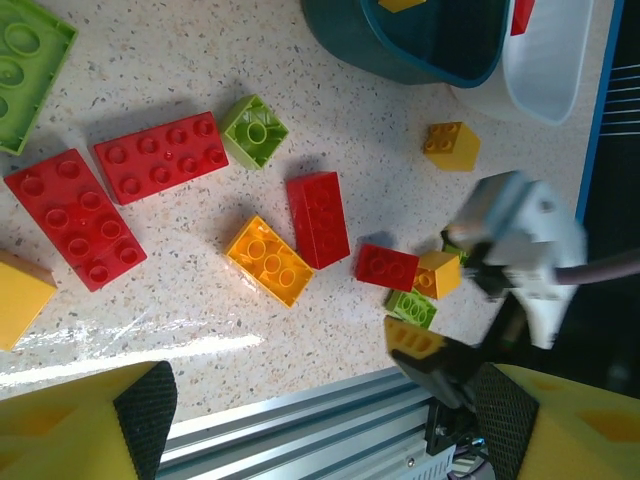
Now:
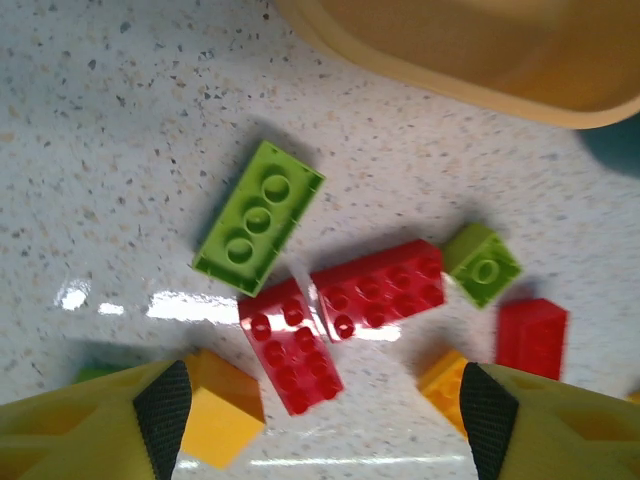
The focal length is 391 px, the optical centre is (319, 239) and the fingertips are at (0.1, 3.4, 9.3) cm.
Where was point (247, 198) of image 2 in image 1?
out of view
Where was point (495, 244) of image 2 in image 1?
[259, 107]
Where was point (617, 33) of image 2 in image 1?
out of view
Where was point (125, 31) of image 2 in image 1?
out of view
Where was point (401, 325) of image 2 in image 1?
[198, 202]
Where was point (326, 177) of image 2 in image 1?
[79, 33]
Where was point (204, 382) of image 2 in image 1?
out of view
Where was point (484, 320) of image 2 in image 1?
[275, 197]
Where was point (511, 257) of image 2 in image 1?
[276, 120]
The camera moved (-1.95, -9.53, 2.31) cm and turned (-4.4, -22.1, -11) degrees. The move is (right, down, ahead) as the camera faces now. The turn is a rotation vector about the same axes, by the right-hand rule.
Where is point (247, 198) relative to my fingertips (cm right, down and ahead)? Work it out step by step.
Same point in image 1: out of view, so can't triangulate
Depth by eye ~ 16.8 cm
Right of the camera = (x - centre x) * depth / focal length = (247 - 319) * 16.8 / 391 = -3.1 cm
Down from the camera = (y - centre y) * depth / focal length = (198 - 239) * 16.8 / 391 = -1.8 cm
From the fingertips = (right, down, depth) - fingertips = (-3.1, -1.8, 16.8) - (0.1, 3.4, 9.3) = (-3.2, -5.2, 7.5) cm
Would closing now pinch that exact spot? no
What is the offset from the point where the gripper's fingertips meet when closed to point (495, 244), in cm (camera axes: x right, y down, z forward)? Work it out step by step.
Same point in image 1: (259, 107)
Lens distortion: small
With the camera's turn undone = (259, 107) rotated by (4.4, 22.1, 11) degrees = (443, 73)
Parallax in y = 73 - 244 = -171 px
Pixels from centre = 73 - 239 = -166 px
Depth = (focal length * move down - pixels from centre * move ahead) / parallax = (391 * (-9.53) - (-166) * 2.31) / (-171) = (-3726.23 - (-383.46)) / (-171) = -3342.77 / (-171) = 19.5 cm
Right of the camera = (x - centre x) * depth / focal length = (495 - 319) * 19.5 / 391 = 8.8 cm
Down from the camera = (y - centre y) * depth / focal length = (244 - 239) * 19.5 / 391 = 0.2 cm
From the fingertips = (right, down, depth) - fingertips = (8.8, 0.2, 19.5) - (0.1, 3.4, 9.3) = (8.7, -3.2, 10.2) cm
Would closing now pinch that exact spot? no
